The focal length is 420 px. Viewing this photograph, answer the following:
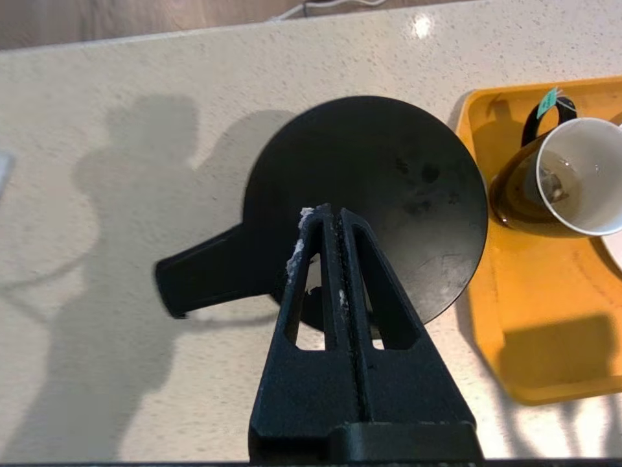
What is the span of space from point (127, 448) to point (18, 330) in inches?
5.90

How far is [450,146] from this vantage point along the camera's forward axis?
209mm

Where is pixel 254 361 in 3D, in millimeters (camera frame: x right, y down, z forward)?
(-55, 122, 392)

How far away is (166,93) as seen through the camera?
1.321 ft

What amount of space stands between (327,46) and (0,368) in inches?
17.39

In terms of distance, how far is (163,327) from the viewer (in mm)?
387

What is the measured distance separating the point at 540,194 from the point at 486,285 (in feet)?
0.412

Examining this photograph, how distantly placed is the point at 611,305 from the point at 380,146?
0.372 meters

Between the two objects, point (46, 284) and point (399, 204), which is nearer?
point (399, 204)

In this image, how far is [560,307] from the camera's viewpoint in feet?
1.409

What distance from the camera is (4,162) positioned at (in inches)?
14.98

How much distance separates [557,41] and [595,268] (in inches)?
9.50

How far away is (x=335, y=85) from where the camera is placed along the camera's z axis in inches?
16.62

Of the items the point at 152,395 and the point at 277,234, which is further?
the point at 152,395

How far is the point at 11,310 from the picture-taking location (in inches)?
14.75

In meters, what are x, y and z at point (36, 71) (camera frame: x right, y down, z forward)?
(-0.266, -0.157, 0.391)

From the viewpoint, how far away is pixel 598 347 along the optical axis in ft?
1.405

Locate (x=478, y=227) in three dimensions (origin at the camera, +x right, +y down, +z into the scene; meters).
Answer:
(0.082, -0.003, 0.207)

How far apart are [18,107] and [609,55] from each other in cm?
60.4

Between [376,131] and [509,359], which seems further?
[509,359]

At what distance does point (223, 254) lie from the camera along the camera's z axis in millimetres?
207
